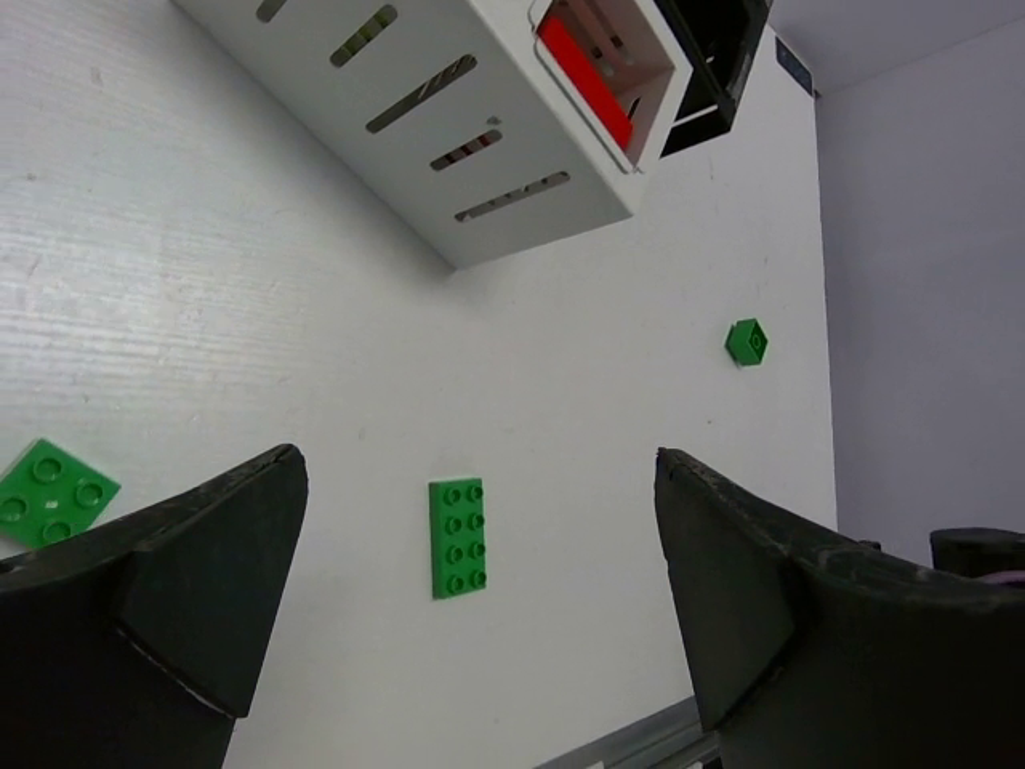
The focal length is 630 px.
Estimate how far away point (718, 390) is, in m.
0.578
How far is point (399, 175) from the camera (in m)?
0.318
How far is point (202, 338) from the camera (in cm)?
27.5
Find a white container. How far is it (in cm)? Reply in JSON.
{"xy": [442, 100], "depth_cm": 26.4}
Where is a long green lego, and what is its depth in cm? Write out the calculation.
Pixel: (457, 500)
Opposite edges: (455, 482), (459, 594)
Apparent size = sqrt((459 - 455)^2 + (594 - 482)^2) = 112 px
True size ≈ 6.2 cm
Distance = focal length * true size / apparent size = 630 * 6.2 / 112 = 34.9 cm
